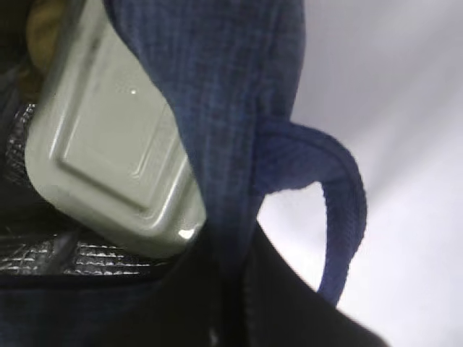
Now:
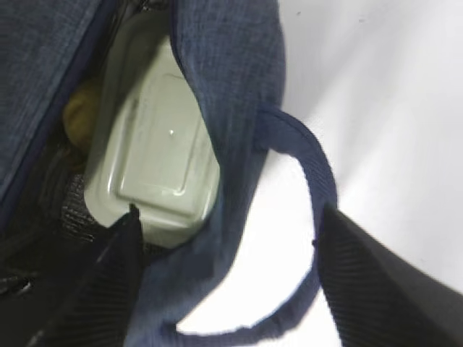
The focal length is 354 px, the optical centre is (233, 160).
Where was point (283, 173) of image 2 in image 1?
[448, 267]
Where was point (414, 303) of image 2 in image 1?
on the gripper
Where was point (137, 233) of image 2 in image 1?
on the gripper
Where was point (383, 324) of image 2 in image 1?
on the gripper
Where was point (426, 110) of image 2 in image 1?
out of view
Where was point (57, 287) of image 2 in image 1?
on the gripper
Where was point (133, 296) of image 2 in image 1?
on the gripper
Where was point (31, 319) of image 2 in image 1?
on the gripper
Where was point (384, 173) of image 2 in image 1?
out of view
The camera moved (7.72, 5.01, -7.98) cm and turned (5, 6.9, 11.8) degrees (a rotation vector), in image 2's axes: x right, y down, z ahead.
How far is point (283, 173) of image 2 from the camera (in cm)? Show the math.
Match in image 1: (448, 267)
Lens distortion: small
With the camera's turn undone = (448, 267) rotated by (-5, -6.9, -11.8) degrees = (417, 252)
Disparity in x = 417 - 283 = 134 px
Pixels from centre = 417 - 233 = 184 px
Depth = (focal length × move right - pixels from centre × move ahead) / disparity = (354 × 7.72 - 184 × (-7.98)) / 134 = (2732.88 - (-1468.32)) / 134 = 4201.2 / 134 = 31.4 cm
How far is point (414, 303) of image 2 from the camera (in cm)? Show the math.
Match in image 1: it moves with the camera, so can't triangulate
Estimated depth ≈ 6.9 cm
